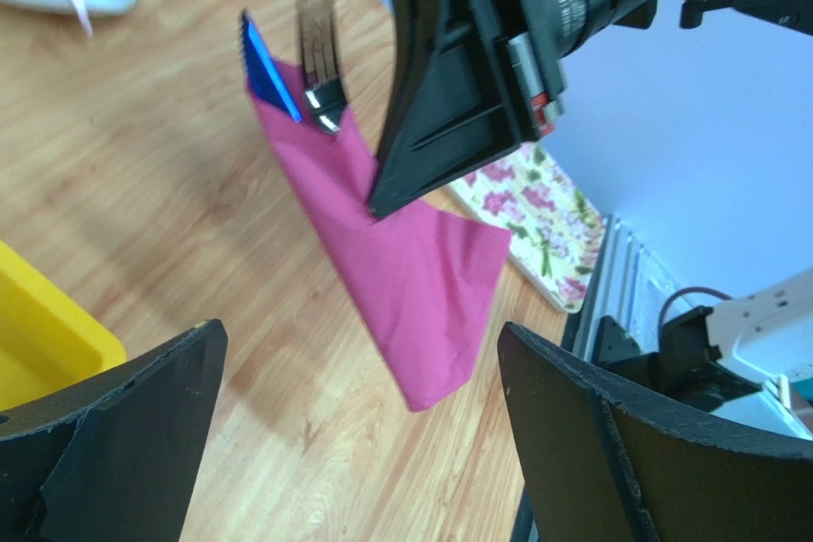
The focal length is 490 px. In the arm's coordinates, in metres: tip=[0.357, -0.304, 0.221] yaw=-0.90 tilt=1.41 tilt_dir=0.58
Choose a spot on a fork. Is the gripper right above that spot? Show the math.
Fork: pixel (322, 68)
Going straight down, the gripper lands at: (196, 442)
Gap right in the picture ≈ -0.011 m, ignoring height (the point only appears right of the landing spot because of the viewpoint)
Gap up in the picture ≈ 0.140 m
Picture right, in the arm's axes = (cos(yaw), sin(yaw)) = (cos(-0.90), sin(-0.90)) = (0.622, -0.783)
Picture up, in the arm's axes = (-sin(yaw), cos(yaw)) = (0.783, 0.622)
Move = gap right × picture right + gap up × picture up = -0.011 × (0.622, -0.783) + 0.140 × (0.783, 0.622) = (0.103, 0.096) m
New position = tip + move = (0.357, -0.304) + (0.103, 0.096) = (0.460, -0.208) m
Distance to move = √(0.103² + 0.096²) = 0.141 m
Lined up (within 0.02 m)? 0.141 ≥ 0.02, so no
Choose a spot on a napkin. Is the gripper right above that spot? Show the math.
Napkin: pixel (406, 271)
Going straight down, the gripper lands at: (196, 442)
Gap right in the picture ≈ 0.062 m
Gap up in the picture ≈ 0.072 m
Picture right, in the arm's axes = (cos(yaw), sin(yaw)) = (cos(-0.90), sin(-0.90)) = (0.622, -0.783)
Picture up, in the arm's axes = (-sin(yaw), cos(yaw)) = (0.783, 0.622)
Move = gap right × picture right + gap up × picture up = 0.062 × (0.622, -0.783) + 0.072 × (0.783, 0.622) = (0.095, -0.004) m
New position = tip + move = (0.357, -0.304) + (0.095, -0.004) = (0.452, -0.308) m
Distance to move = √(0.095² + (-0.004)²) = 0.095 m
Lined up (within 0.02 m)? 0.095 ≥ 0.02, so no
